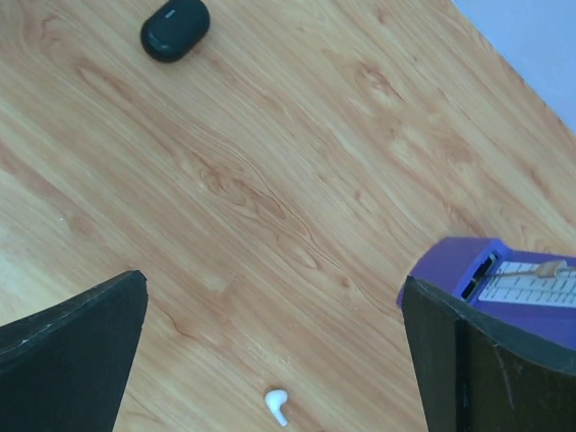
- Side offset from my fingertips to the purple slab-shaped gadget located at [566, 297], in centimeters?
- Right 19.4 centimeters
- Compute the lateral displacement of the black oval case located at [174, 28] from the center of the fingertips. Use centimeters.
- Left 8.9 centimeters
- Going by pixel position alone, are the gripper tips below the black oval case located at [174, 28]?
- Yes
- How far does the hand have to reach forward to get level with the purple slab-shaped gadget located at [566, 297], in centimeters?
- Around 7.4 centimeters
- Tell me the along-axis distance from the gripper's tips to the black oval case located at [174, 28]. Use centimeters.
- Around 27.2 centimeters
